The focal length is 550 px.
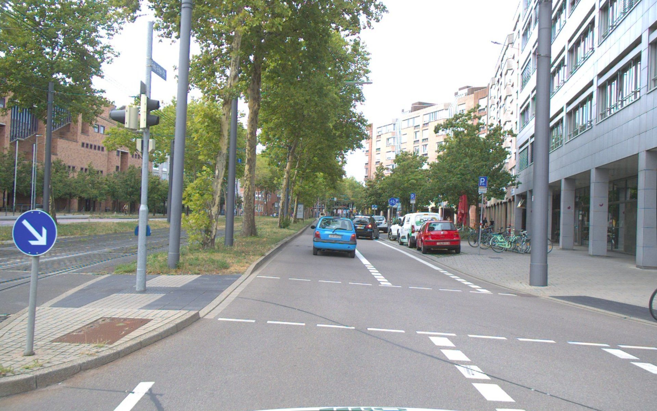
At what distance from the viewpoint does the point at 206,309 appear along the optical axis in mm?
8461

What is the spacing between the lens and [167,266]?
1322 centimetres

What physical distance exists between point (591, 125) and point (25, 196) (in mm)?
77024

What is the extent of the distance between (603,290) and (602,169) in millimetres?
12112

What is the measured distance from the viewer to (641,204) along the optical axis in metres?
18.4

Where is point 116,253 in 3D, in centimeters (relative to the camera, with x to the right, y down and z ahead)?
(-738, 168, 1874)

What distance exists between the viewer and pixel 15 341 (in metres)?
5.90

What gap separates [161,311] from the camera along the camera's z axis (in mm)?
8219

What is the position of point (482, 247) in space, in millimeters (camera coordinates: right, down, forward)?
(7571, 2199, 28036)

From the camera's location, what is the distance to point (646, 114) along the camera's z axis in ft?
59.7

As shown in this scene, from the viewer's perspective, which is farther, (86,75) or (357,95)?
(357,95)

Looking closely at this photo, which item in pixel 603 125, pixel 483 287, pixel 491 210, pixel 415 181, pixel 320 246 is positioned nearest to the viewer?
pixel 483 287

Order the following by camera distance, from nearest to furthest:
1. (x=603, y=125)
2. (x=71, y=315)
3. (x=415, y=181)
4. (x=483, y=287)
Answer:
(x=71, y=315) < (x=483, y=287) < (x=603, y=125) < (x=415, y=181)

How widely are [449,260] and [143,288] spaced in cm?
1385

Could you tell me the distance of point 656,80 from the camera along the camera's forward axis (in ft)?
59.5

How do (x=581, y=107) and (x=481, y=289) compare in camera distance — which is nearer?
(x=481, y=289)

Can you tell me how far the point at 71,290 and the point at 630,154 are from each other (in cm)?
1826

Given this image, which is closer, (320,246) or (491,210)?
(320,246)

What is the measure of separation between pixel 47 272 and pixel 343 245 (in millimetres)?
9392

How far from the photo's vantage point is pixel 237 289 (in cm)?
1060

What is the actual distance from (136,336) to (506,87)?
5949cm

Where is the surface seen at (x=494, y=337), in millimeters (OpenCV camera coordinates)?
(2236, 1794, 7687)

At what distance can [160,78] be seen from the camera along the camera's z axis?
10.6 metres
